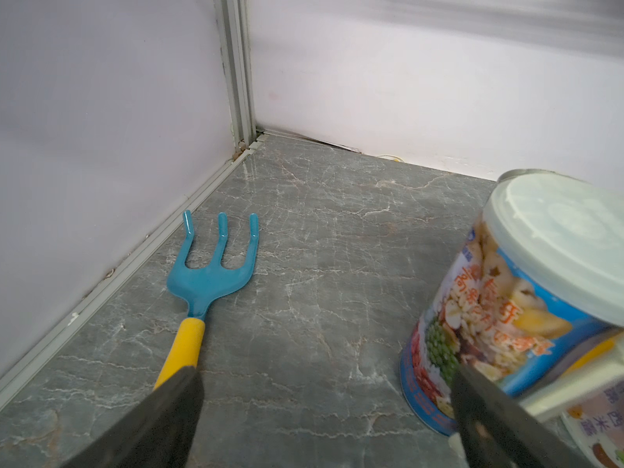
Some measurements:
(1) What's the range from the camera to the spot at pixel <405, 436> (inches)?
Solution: Depth: 6.5 inches.
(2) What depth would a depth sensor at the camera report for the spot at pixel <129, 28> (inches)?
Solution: 10.3 inches or so.
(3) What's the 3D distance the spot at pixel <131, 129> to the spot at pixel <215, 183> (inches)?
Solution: Somewhere around 3.9 inches.
